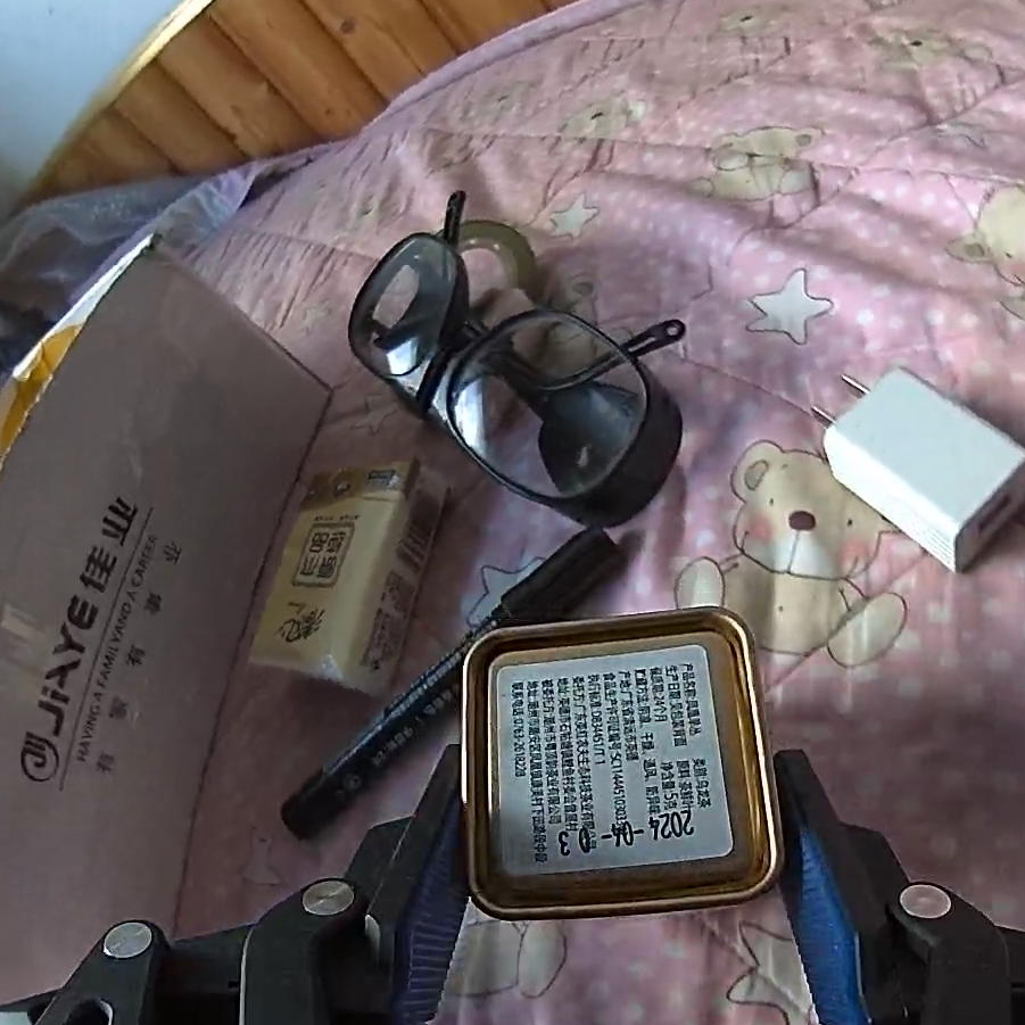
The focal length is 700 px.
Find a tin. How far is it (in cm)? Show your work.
Pixel: (618, 775)
Edges: (462, 781), (767, 751)
Span in the image = √((767 − 462)² + (781 − 751)²) = 306 px
Real span ≈ 4.6 cm
Depth = focal length × real span / span in the image = 700 × 4.6 / 306 = 10.5 cm
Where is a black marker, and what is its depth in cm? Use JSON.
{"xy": [586, 560], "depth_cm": 18.7}
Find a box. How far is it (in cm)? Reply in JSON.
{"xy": [81, 605], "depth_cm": 19.3}
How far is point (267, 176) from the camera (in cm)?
55.9
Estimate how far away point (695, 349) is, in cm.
21.4
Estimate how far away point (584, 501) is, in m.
0.192
